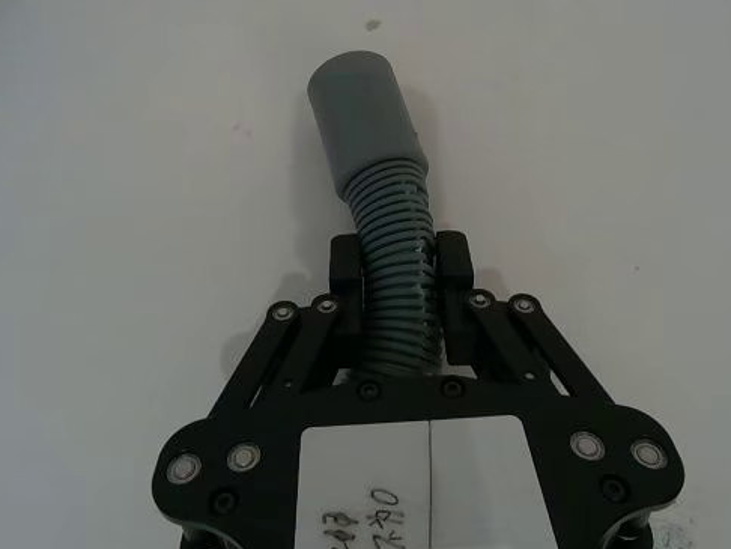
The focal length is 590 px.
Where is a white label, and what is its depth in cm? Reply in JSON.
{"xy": [427, 471], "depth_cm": 10.1}
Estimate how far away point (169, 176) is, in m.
0.177
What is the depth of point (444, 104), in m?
0.181
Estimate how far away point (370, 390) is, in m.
0.120
